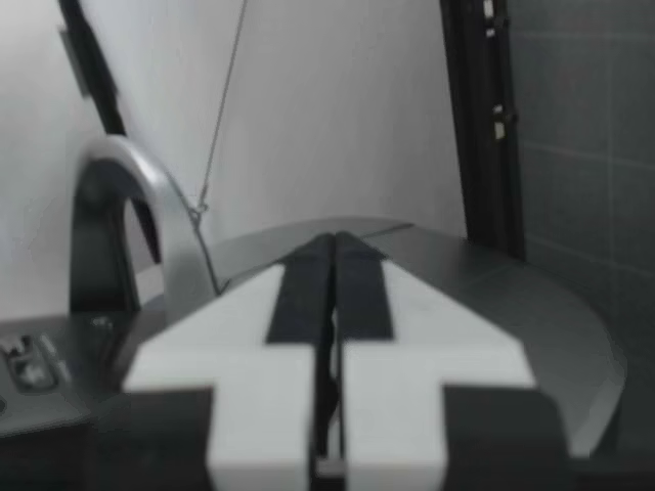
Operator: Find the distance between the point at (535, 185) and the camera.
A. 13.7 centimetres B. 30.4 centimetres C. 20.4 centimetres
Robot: B
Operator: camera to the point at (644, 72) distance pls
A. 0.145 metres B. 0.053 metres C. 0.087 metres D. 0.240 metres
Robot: D
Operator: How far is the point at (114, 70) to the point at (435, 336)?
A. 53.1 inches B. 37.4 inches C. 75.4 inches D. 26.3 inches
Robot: D
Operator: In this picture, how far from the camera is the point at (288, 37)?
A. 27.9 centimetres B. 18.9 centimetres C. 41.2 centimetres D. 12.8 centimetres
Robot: C
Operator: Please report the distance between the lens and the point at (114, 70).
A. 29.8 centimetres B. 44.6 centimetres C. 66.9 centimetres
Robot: C
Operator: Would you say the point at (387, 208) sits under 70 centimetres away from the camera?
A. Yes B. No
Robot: A
